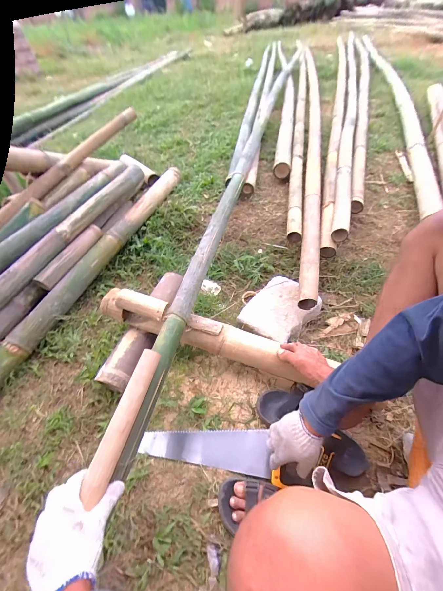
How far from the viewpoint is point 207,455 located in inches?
24.42

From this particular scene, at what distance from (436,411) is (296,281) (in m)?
0.529

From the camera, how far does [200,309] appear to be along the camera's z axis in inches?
35.38

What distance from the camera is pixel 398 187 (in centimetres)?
113.3

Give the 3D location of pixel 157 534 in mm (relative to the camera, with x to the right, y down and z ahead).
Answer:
(-138, 513, 536)

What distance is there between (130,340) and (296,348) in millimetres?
479

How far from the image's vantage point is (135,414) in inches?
19.07

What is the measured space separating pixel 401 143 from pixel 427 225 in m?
1.362

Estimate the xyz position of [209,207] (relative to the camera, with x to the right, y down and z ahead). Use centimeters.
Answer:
(-5.8, -42.8, 121.1)

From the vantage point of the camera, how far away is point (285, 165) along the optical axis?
47.91 inches

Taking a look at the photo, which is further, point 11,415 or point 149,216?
point 149,216

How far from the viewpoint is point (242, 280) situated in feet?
3.217

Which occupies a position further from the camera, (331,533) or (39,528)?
(39,528)

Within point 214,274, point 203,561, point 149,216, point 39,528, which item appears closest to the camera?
point 39,528

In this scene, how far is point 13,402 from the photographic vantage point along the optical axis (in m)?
0.738

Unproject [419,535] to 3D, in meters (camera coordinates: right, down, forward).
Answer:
(0.182, 0.221, 0.230)

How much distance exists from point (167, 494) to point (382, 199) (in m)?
1.312

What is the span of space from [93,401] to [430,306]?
2.686 ft

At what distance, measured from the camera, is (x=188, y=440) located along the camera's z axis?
2.083ft

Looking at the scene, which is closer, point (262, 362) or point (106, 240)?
point (262, 362)

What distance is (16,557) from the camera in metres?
0.527

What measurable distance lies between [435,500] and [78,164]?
1.523 m

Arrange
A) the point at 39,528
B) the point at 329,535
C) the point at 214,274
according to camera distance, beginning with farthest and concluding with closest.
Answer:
the point at 214,274 > the point at 39,528 > the point at 329,535
